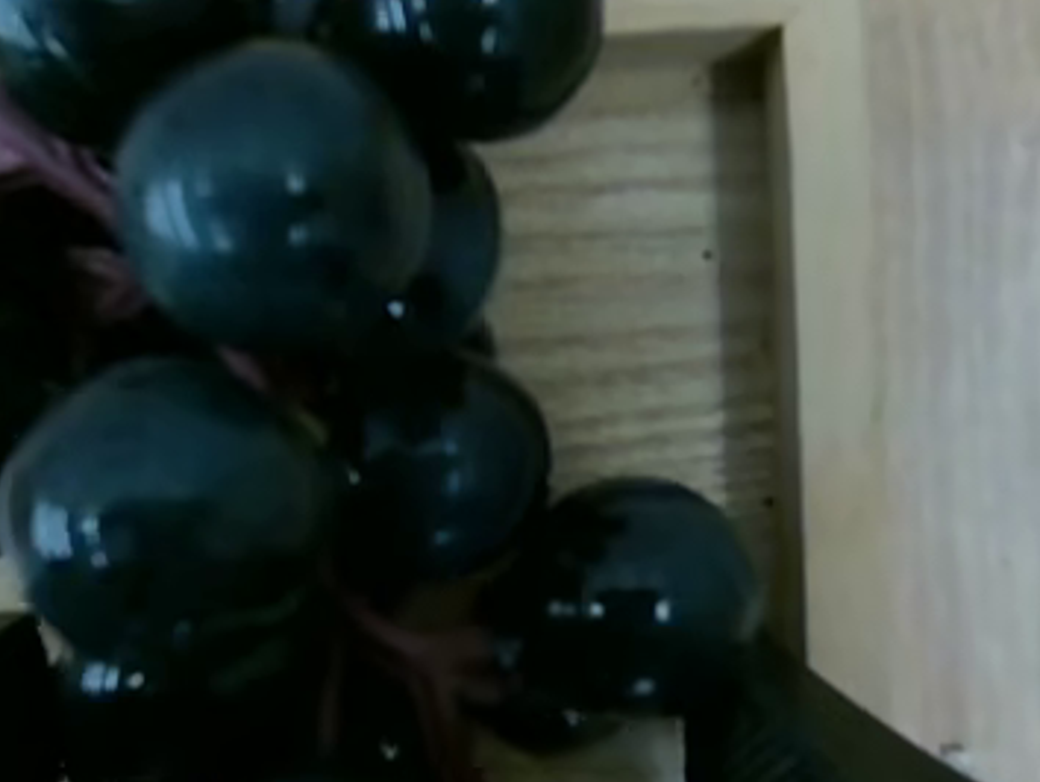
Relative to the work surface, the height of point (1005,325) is 0 cm.
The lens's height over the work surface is 14 cm.
